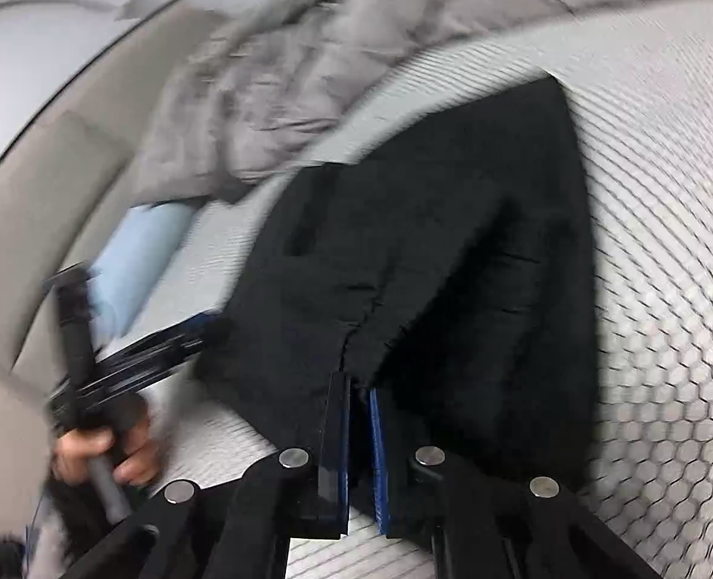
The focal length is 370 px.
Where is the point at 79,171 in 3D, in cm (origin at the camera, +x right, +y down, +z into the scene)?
(-99.0, -42.9, 101.5)

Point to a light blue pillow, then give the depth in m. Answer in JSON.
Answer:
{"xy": [146, 254], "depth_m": 0.788}

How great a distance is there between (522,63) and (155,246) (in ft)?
2.733

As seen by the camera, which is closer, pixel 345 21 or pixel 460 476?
pixel 460 476

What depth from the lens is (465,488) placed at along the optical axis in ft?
0.218

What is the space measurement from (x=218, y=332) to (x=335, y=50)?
1.498 ft

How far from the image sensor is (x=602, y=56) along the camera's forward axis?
223 millimetres

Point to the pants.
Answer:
[459, 241]

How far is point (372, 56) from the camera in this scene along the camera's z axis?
0.467 meters

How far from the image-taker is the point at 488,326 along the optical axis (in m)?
0.167

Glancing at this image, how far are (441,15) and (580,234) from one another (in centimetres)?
41.3

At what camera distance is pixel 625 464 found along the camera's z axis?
0.108 metres

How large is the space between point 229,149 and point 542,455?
700 millimetres

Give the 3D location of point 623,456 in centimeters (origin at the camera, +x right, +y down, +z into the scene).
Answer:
(10.7, 6.6, 11.0)

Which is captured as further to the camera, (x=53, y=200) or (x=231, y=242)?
(x=53, y=200)

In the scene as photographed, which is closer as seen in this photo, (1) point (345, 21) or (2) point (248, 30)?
(1) point (345, 21)

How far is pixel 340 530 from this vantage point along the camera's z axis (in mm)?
67

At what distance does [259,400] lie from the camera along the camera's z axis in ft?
0.858

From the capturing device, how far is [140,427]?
0.849 ft
